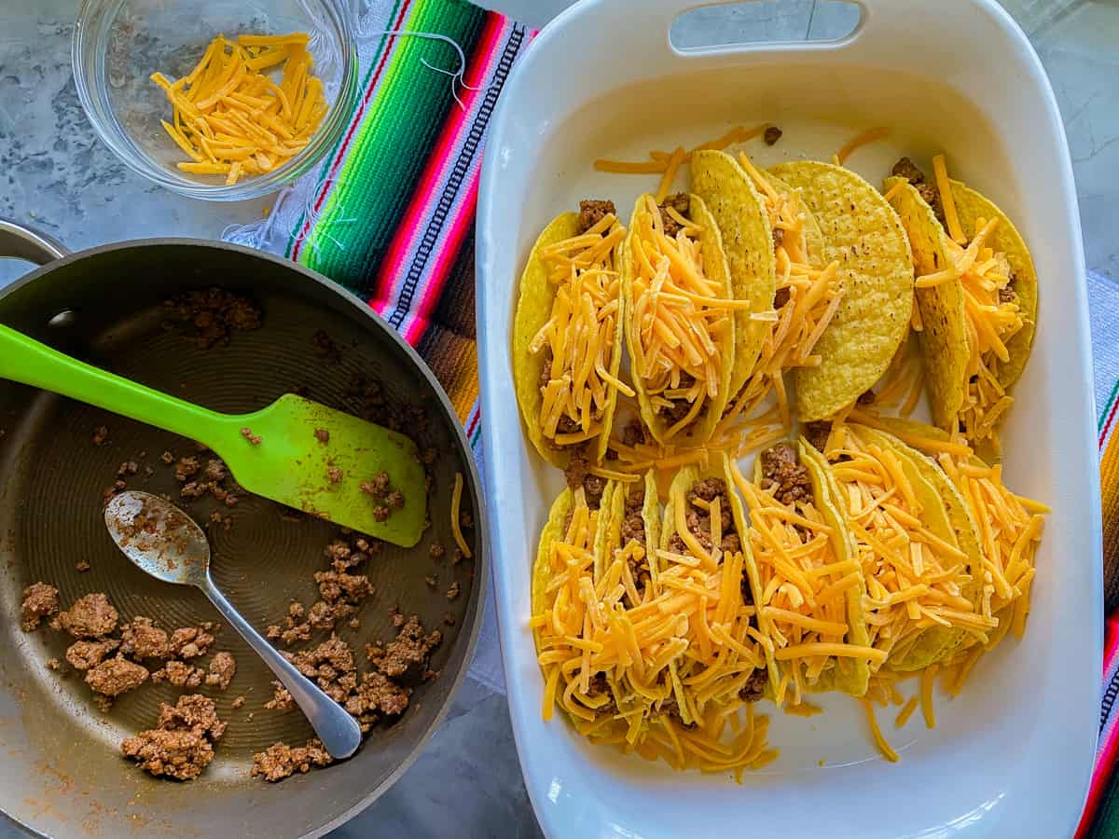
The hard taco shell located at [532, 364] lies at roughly 62.3 centimeters from the camera.
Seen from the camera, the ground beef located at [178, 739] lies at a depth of 65.4 centimeters.
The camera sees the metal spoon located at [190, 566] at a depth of 65.6 centimeters.
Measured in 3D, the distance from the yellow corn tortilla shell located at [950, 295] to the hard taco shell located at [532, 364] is 19.7 centimeters.
